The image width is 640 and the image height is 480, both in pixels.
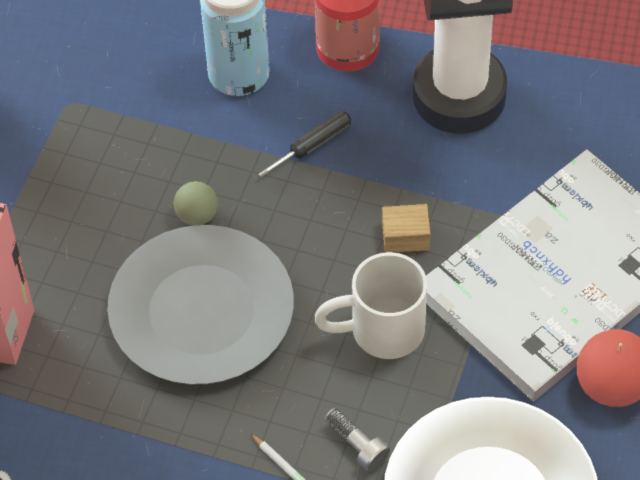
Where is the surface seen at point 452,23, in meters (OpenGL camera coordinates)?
(0.126, 0.205, -1.933)

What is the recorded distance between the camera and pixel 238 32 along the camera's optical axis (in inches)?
78.22

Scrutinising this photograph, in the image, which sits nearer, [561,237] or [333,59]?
[561,237]

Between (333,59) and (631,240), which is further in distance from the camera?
(333,59)

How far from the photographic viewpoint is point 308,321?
6.327 ft

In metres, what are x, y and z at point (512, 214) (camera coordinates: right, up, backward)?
(0.186, 0.025, -1.966)

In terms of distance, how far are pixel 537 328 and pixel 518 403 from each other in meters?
0.083

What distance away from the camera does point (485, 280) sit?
6.316 feet

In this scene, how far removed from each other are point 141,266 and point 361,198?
0.749 feet

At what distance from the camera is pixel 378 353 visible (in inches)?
74.76

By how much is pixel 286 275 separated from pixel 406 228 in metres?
0.124

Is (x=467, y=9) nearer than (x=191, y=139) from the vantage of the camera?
Yes

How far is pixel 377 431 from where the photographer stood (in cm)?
186.3

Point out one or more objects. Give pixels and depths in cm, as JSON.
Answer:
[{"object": "block", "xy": [406, 228], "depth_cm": 195.0}, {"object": "screwdriver", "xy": [315, 138], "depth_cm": 202.4}]

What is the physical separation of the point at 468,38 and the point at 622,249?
24.9 cm

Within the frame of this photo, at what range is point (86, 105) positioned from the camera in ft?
6.806

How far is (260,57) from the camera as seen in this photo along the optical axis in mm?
2038

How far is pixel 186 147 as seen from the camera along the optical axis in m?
2.043
